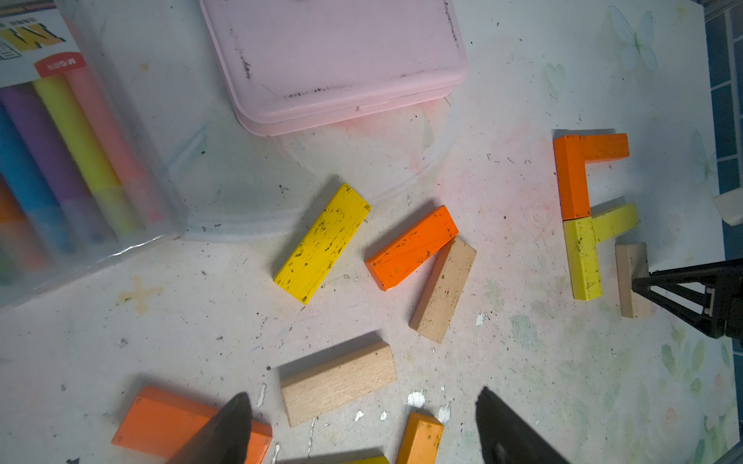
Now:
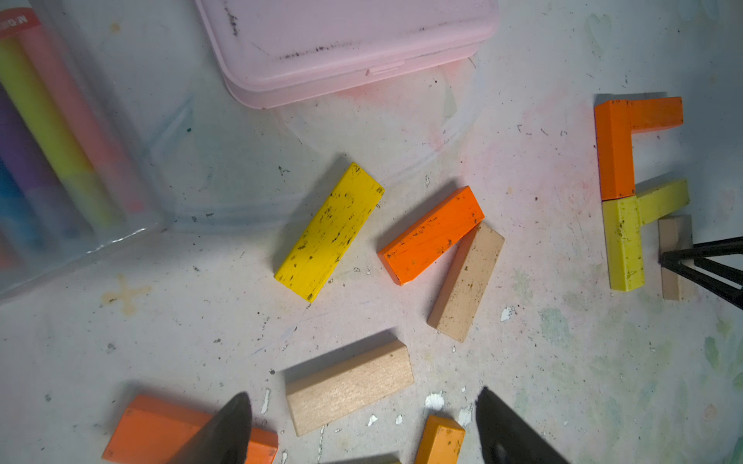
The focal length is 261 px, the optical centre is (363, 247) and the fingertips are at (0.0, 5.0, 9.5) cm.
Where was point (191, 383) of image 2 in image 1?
[194, 377]
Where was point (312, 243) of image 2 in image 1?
[307, 252]
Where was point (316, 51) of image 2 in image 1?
[315, 91]
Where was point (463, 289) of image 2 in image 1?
[440, 295]
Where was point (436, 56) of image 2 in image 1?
[415, 96]
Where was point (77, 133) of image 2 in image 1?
[109, 154]
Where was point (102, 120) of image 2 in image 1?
[130, 143]
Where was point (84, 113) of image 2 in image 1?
[116, 137]
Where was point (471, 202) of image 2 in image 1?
[447, 219]
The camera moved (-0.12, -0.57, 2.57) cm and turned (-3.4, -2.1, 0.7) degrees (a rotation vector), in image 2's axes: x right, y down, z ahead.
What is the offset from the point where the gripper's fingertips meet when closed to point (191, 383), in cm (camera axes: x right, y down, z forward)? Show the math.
Same point in image 1: (194, 377)
Lens distortion: small
Corrected for the turn = (194, 377) rotated by (3.4, 2.1, -0.7) degrees = (213, 357)
Parallax in y = 357 − 383 = -26 px
Pixels from centre = 357 − 247 = 110 px
Depth = (focal length × move down − pixels from centre × move ahead) ÷ parallax = (261 × (-0.57) − 110 × 2.57) ÷ (-26) = (-148.77 − 282.7) ÷ (-26) = -431.47 ÷ (-26) = 16.6 cm
Right of the camera ≈ -10.9 cm
Down from the camera ≈ 8.1 cm
Offset = (right, down, depth) − fingertips = (-10.9, 8.1, 16.6) − (0.0, 5.0, 9.5) = (-10.9, 3.1, 7.1) cm
Between the fingers? no
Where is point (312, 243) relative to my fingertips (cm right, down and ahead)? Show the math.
Same point in image 1: (307, 252)
Lens distortion: small
Corrected for the turn = (307, 252) rotated by (3.4, 2.1, -0.7) degrees = (317, 237)
Parallax in y = 237 − 243 = -6 px, too small to triangulate
Estimated depth ≈ 16.9 cm
Right of the camera = (x − centre x) × depth ÷ focal length = (312 − 363) × 16.9 ÷ 261 = -3.3 cm
Down from the camera = (y − centre y) × depth ÷ focal length = (243 − 247) × 16.9 ÷ 261 = -0.3 cm
Offset = (right, down, depth) − fingertips = (-3.3, -0.3, 16.9) − (0.0, 5.0, 9.5) = (-3.3, -5.3, 7.4) cm
Between the fingers? no
